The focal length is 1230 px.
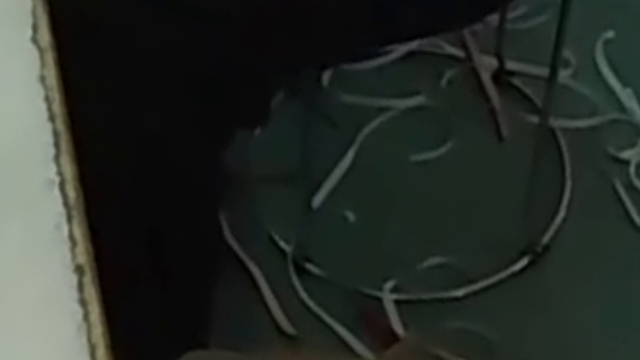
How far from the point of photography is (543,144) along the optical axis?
4.640ft

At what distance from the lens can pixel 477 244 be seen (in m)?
1.332

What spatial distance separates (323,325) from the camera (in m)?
1.277

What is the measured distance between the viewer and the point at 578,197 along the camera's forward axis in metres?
1.381

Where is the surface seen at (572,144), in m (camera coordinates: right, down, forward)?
(0.290, -0.040, 1.419)

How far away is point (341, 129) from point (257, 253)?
0.591ft

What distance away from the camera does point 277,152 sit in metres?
1.319

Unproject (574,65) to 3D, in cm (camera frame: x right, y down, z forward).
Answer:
(30.4, -13.7, 147.8)

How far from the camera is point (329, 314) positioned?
1.283 meters

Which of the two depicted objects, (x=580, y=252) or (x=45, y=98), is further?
(x=580, y=252)

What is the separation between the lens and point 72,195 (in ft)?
1.376

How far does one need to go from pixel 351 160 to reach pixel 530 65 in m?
0.269

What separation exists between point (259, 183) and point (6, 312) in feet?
3.034

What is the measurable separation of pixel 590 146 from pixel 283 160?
0.366 m

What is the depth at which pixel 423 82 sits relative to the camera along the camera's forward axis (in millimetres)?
1424

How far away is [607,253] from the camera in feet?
4.382

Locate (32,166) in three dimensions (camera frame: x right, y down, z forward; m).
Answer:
(-0.100, -0.005, 0.427)

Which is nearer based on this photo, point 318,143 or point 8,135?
point 8,135

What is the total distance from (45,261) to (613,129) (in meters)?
1.120

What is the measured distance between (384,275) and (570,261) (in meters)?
0.202
